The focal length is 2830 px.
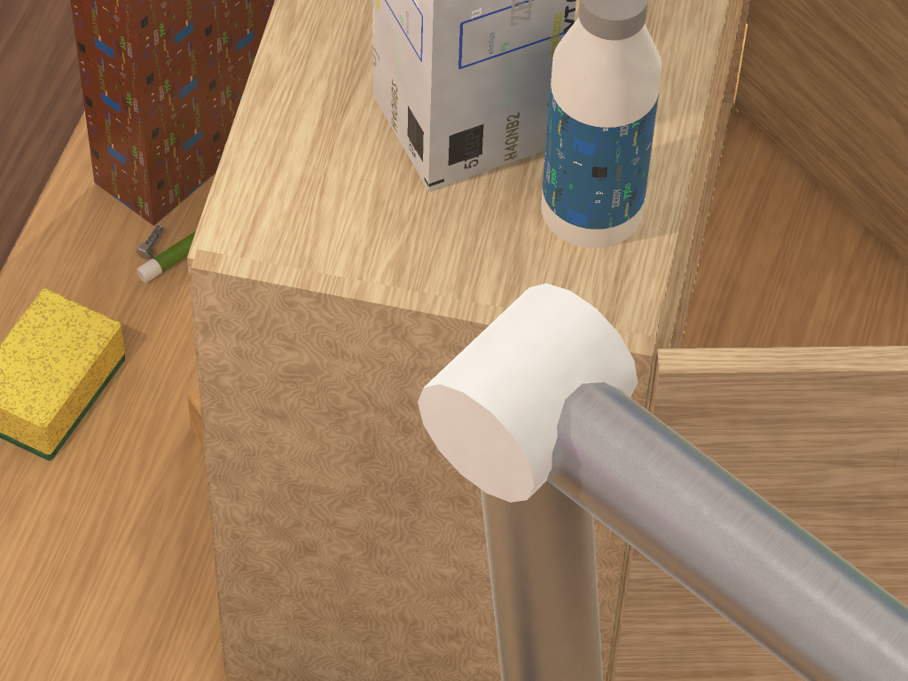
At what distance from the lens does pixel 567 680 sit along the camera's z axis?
127.4 cm

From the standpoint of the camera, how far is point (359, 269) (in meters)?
1.335

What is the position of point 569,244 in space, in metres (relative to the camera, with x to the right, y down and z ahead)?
(0.055, -0.046, 1.346)

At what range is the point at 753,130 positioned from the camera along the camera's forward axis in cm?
192.6

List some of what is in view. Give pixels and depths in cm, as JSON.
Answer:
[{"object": "sponge", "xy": [54, 371], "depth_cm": 175.0}, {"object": "bottle", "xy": [600, 124], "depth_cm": 127.0}]

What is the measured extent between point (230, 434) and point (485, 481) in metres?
0.322

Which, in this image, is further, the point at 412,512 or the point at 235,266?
the point at 412,512

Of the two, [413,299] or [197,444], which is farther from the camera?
[197,444]

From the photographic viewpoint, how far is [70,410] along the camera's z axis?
1754 mm

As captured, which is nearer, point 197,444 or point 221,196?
point 221,196

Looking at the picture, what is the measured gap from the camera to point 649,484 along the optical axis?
3.641ft

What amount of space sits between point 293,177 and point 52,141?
162.9 cm

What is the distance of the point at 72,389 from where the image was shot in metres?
1.744

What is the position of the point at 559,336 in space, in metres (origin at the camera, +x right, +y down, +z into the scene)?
(0.042, -0.002, 1.129)

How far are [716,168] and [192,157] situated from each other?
34.9 cm

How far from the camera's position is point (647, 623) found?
1500 millimetres

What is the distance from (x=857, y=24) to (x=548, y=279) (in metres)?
0.502

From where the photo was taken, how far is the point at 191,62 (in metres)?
1.784
